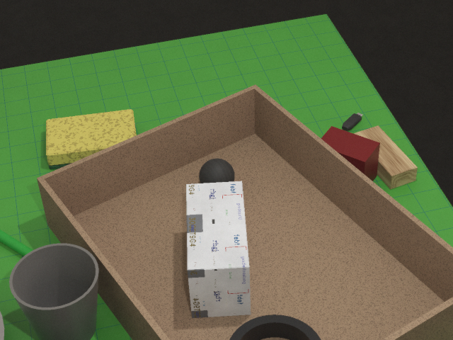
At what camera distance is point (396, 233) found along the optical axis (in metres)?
0.966

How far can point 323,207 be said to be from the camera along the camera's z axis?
105.3 centimetres

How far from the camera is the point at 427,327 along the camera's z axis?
842mm

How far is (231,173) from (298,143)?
3.52 inches

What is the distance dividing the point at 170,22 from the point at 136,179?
202.8 cm

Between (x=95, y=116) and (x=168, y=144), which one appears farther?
(x=95, y=116)

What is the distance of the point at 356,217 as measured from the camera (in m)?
1.026

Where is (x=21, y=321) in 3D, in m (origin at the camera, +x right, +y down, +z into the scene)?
(-0.217, 0.161, 0.944)

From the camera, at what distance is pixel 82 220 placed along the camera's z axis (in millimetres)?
1052

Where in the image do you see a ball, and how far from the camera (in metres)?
[216,171], 1.049 metres

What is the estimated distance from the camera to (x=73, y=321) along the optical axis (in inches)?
34.46

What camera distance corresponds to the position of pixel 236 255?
2.947ft

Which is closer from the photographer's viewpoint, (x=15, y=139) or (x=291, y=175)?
(x=291, y=175)

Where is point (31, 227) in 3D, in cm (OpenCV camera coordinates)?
(-22.9, 6.8, 105.0)

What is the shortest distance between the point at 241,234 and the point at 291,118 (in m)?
0.204

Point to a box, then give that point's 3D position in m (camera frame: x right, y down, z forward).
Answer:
(217, 250), at (-0.009, 0.081, 0.904)

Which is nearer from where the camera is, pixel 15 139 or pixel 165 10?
pixel 15 139

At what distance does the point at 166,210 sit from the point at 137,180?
0.057 meters

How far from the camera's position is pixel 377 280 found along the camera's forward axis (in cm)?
96.6
